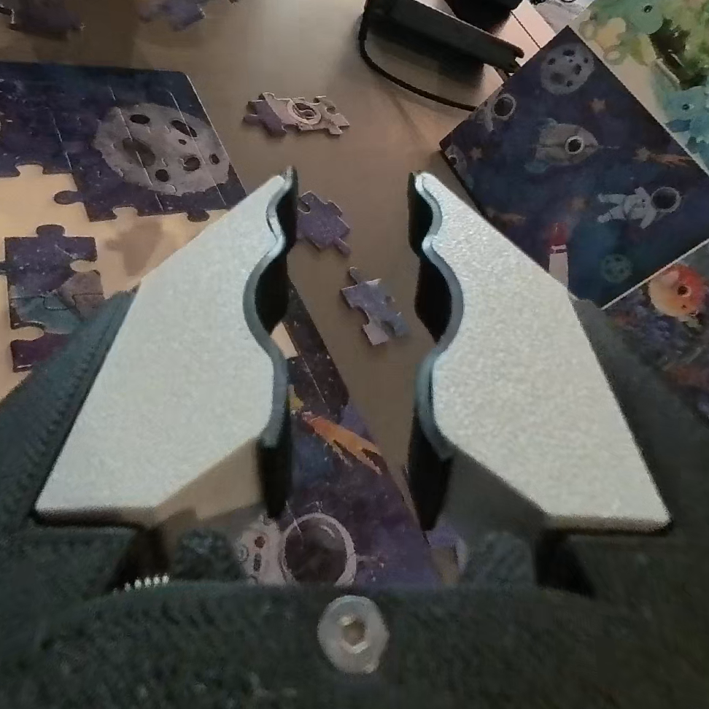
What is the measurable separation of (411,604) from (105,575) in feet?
0.099

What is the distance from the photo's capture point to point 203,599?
58 mm

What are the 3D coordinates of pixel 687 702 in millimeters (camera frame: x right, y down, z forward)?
(26, 26, 53)

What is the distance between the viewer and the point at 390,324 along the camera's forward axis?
286mm

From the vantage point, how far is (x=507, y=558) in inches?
2.53

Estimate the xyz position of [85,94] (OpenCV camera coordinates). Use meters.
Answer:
(-0.131, -0.126, 0.263)

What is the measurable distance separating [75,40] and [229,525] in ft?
0.984

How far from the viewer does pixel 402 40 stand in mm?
439

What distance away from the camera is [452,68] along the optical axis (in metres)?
0.456

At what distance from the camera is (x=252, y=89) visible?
32.5 centimetres

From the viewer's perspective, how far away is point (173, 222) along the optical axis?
255 mm

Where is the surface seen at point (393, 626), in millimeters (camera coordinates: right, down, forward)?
(3, 22, 57)

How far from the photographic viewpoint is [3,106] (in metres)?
0.239

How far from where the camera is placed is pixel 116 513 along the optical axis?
0.224 feet
